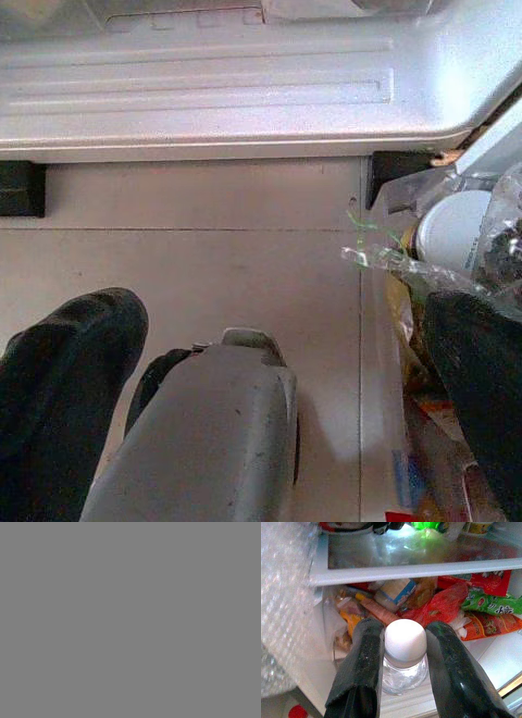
The estimated depth of the spot at 279,598 from the camera is 15.3 cm.
Of the spot at 371,657 and the spot at 360,546, the shallower in depth is the spot at 371,657.
The 3D distance between the spot at 351,615 and the spot at 397,592 comes to 14.1 cm.
Relative to the spot at 351,615, the spot at 397,592 is further back by 6.0 cm.
Seen from the camera, the spot at 470,616 lies at a depth of 47.9 cm.
The distance between the lens and the spot at 515,640 is 54.7 cm.
